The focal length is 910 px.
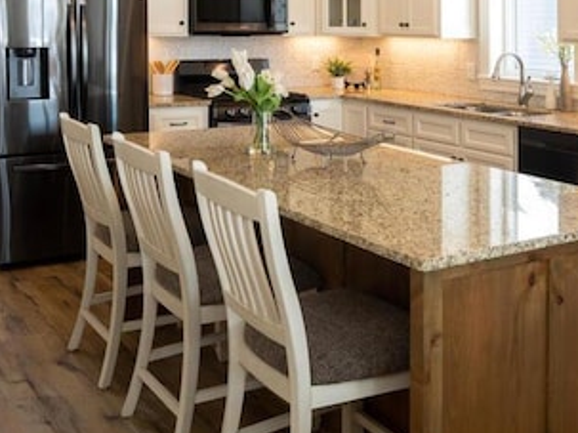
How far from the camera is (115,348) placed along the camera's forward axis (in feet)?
11.5

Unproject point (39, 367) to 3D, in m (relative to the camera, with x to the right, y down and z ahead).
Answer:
(-1.01, 0.61, 3.74)

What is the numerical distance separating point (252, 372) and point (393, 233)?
0.59m

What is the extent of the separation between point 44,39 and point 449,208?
3.20 meters

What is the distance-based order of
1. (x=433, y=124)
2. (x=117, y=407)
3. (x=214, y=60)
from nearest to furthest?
1. (x=117, y=407)
2. (x=433, y=124)
3. (x=214, y=60)

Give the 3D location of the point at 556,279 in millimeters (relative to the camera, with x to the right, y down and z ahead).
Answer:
(680, 157, 2352)

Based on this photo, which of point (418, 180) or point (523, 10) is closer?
point (418, 180)

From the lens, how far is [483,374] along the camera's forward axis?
226 centimetres

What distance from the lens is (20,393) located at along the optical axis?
3477 millimetres

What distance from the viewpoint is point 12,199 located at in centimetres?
509

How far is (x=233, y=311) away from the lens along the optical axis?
257cm

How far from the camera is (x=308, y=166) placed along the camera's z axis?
10.7 feet

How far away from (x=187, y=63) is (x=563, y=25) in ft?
8.77

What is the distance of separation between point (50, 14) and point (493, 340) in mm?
3598

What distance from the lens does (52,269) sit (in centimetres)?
518

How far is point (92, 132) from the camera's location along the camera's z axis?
3376 millimetres

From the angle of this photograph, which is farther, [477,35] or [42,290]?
[477,35]

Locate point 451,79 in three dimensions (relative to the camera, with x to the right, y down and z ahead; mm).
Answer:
(1127, -956, 6259)

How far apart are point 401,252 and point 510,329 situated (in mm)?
400

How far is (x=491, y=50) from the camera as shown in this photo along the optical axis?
590 centimetres

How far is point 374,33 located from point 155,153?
404 centimetres

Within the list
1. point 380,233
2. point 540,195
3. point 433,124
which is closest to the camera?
point 380,233
